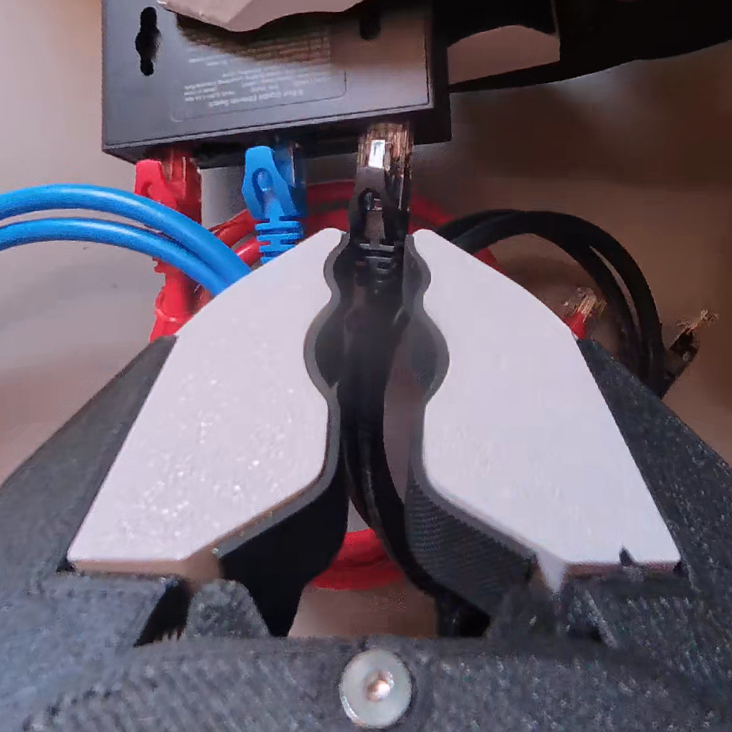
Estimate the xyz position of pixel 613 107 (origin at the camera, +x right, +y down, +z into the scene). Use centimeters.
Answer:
(9.1, -9.6, 20.5)

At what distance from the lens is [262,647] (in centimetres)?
5.7

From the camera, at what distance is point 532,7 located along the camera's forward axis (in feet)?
0.445

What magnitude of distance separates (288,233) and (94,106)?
93mm

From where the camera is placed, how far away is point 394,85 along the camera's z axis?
122 mm

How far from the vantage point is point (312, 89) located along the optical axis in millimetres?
126

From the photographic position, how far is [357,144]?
0.139 meters

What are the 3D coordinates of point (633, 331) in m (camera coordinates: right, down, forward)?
(0.089, -0.013, 0.195)

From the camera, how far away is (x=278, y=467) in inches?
3.01

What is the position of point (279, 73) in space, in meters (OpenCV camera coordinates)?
(-0.019, -0.067, 0.127)

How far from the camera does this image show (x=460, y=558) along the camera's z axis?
0.075m

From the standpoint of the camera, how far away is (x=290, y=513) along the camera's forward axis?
72mm

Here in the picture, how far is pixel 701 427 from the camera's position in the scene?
0.743 ft
